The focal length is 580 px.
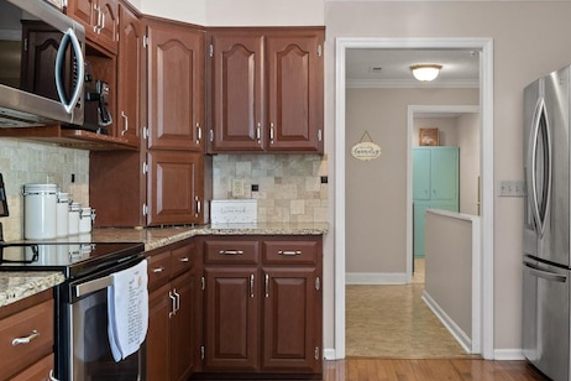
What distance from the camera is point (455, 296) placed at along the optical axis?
4.64 meters

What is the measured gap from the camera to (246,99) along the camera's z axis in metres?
3.66

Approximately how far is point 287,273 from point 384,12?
1913 mm

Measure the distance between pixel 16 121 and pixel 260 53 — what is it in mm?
1781

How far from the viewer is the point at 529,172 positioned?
3570 mm

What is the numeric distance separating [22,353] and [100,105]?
1.57 m

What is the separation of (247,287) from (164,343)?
27.6 inches

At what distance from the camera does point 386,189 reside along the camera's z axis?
713cm

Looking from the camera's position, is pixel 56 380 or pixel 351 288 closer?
pixel 56 380

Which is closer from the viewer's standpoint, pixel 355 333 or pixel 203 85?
pixel 203 85

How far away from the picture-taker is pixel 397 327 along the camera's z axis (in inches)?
188

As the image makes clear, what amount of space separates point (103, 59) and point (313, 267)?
1.62m

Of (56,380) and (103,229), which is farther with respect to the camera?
(103,229)

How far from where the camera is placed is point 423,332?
4.61 metres

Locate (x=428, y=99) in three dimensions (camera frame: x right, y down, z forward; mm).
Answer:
(1758, -1118, 7192)

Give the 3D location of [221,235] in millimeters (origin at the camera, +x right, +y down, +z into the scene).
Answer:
(-369, 262, 3391)

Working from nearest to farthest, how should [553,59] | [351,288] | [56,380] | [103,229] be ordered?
[56,380] → [103,229] → [553,59] → [351,288]

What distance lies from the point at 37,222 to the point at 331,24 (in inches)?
93.0

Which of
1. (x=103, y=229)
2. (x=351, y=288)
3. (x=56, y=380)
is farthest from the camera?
(x=351, y=288)

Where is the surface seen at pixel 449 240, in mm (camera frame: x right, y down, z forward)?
(1389, 425, 4940)

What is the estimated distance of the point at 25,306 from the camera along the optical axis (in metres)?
1.49

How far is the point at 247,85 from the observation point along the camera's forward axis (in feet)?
12.0

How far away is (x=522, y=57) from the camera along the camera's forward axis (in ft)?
12.9
